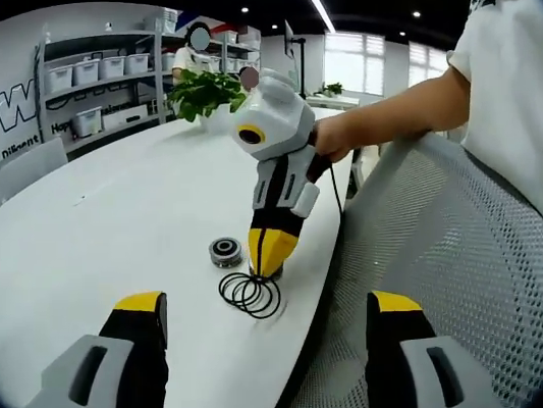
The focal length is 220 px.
### What's the depth of the spot at (212, 235) in this frame in m? Answer in a sentence.
The spot at (212, 235) has a depth from the camera of 0.317 meters.

### From where this photo was taken, how far away is the spot at (246, 223) in m? Answer in a sentence.
The distance between the lens and the spot at (246, 223) is 0.343 meters.

### From the camera's point of view, which is nearer: the spot at (344, 172) or the spot at (369, 111)? Answer in a sentence.
Of the spot at (344, 172) and the spot at (369, 111), nearest the camera position is the spot at (369, 111).

### Is the distance from the camera to the spot at (183, 83) smaller than the distance from the camera to the spot at (410, 102)? (Y/N)
N.

### I need the actual distance from the spot at (183, 83) to the spot at (410, 102), not the on-screen one. In m, please. Answer in a sentence.
The estimated distance from the spot at (410, 102) to the spot at (183, 83) is 0.886 meters.

### Looking at this photo, what's the depth of the spot at (316, 212) in m? Answer in a sentence.
Relative to the camera, the spot at (316, 212) sits at a depth of 0.369 meters.

